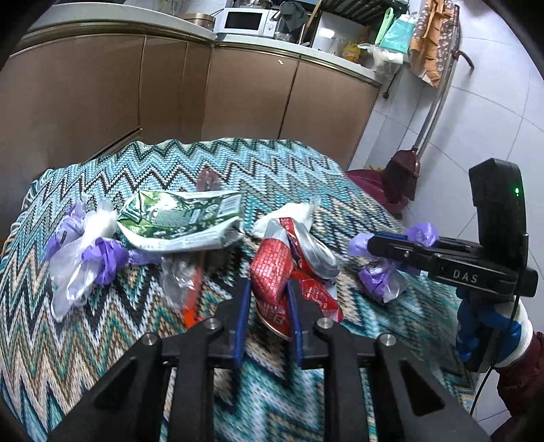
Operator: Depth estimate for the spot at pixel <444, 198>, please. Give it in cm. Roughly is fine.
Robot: 56 cm
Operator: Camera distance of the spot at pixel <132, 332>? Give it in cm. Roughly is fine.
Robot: 12 cm
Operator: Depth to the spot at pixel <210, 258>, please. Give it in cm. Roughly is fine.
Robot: 19 cm
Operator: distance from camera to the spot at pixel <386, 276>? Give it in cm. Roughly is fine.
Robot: 17 cm
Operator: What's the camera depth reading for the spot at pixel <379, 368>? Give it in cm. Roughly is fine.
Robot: 6 cm
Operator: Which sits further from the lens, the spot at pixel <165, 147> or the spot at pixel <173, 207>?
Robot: the spot at pixel <165, 147>
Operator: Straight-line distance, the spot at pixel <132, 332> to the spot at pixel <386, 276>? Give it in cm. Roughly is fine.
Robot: 22 cm
